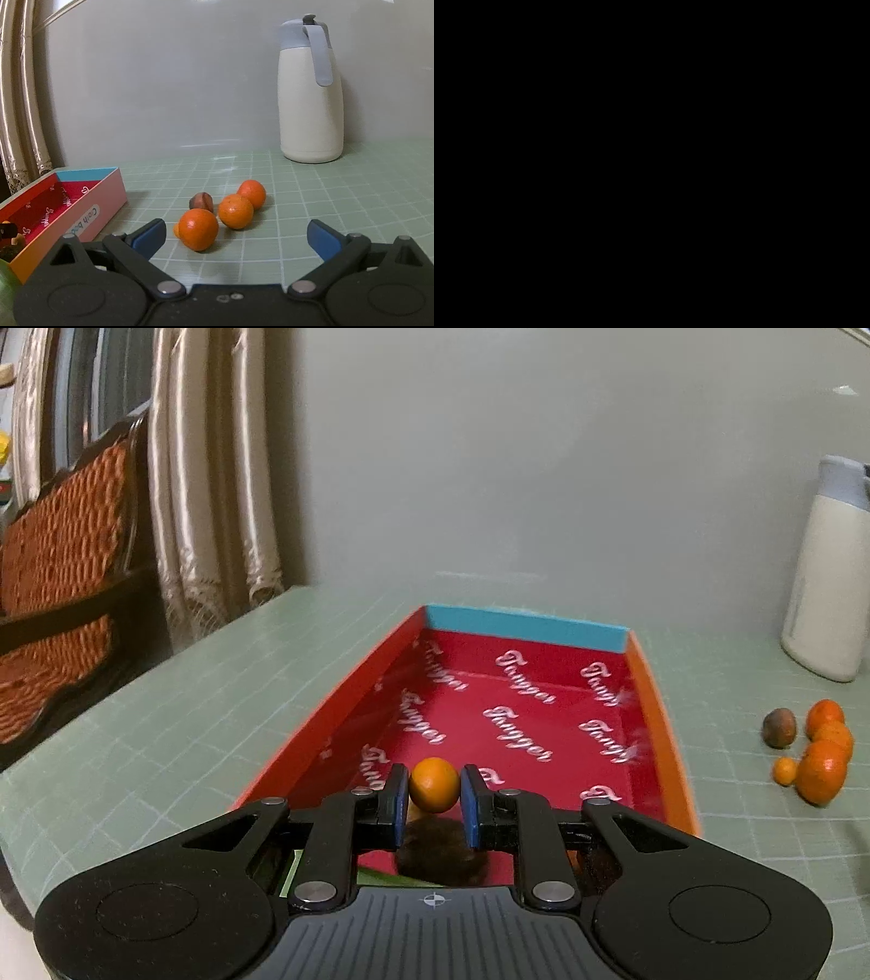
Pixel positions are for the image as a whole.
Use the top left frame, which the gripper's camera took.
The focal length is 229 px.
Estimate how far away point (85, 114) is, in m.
0.570
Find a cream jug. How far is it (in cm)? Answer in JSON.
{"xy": [310, 94], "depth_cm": 35.7}
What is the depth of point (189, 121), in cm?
54.0
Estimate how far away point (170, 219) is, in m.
0.283
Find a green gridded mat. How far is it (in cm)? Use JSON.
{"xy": [380, 204], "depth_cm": 24.9}
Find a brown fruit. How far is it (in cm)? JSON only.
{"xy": [201, 201], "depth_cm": 26.8}
